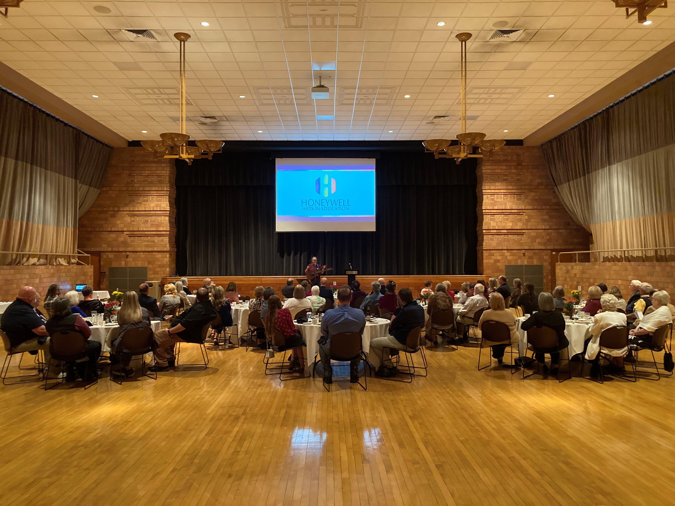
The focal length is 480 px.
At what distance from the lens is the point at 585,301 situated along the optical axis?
9562mm

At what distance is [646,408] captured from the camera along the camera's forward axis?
16.8ft

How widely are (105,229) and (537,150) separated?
14.5m

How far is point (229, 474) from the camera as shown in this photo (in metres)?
3.62

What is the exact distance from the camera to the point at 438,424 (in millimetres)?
4695

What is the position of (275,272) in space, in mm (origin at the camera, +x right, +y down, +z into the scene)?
(-2253, 693, 17172)

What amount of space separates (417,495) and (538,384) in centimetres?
351

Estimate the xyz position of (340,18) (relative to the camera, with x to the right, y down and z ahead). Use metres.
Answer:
(0.04, -3.79, 7.68)

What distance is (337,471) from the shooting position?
3.67m

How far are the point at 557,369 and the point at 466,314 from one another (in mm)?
2455

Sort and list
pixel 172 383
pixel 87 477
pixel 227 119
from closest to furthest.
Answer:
pixel 87 477 < pixel 172 383 < pixel 227 119

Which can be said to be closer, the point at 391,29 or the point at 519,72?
the point at 391,29

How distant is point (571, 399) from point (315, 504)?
366 cm

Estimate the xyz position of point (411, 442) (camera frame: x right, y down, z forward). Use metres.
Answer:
(0.66, 1.69, 4.23)

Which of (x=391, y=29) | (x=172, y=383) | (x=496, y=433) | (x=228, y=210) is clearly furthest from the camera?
(x=228, y=210)

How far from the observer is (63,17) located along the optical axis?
24.9ft

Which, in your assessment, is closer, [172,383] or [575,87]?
[172,383]

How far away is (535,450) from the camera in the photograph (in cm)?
402

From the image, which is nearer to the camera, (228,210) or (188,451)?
(188,451)

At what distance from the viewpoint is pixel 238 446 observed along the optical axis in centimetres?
418

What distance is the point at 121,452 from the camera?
4043 mm

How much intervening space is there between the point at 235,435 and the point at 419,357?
423 cm

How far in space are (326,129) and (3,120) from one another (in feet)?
26.9
